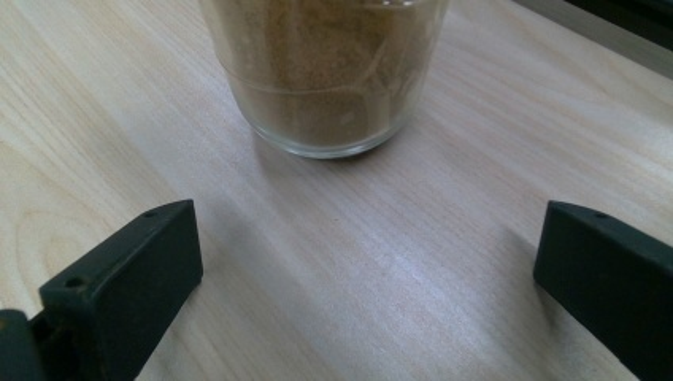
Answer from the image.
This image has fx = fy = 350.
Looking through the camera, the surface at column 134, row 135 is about 11 centimetres away.
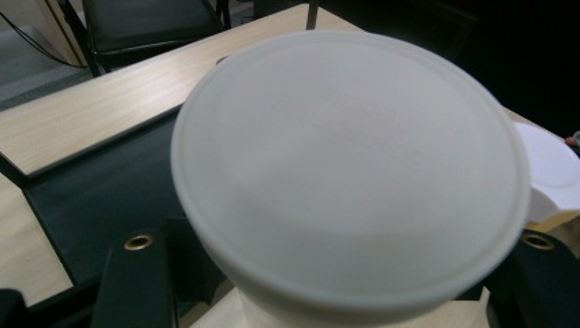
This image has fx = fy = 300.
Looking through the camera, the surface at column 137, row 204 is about 29 centimetres away.
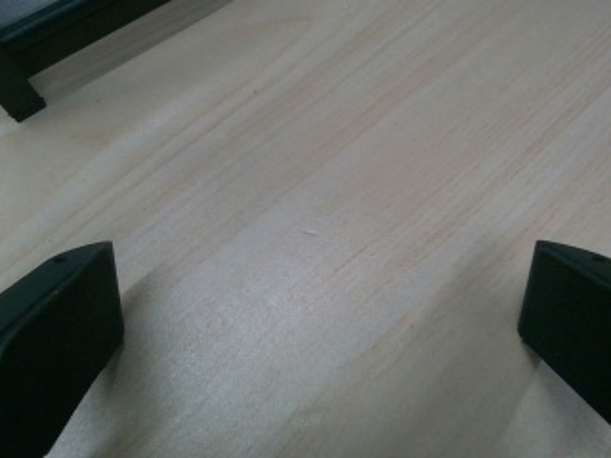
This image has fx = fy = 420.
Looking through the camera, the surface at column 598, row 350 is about 6 centimetres away.
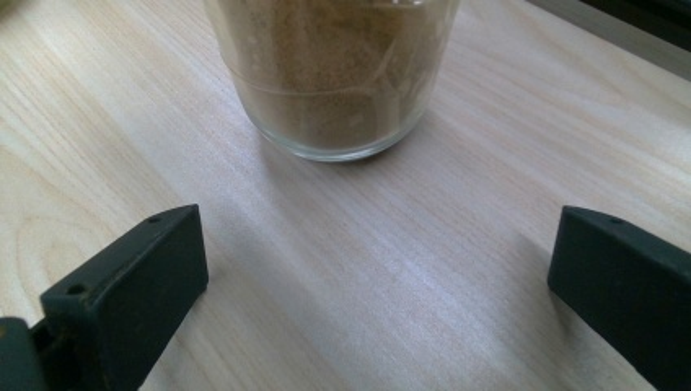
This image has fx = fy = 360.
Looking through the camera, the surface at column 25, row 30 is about 13 centimetres away.
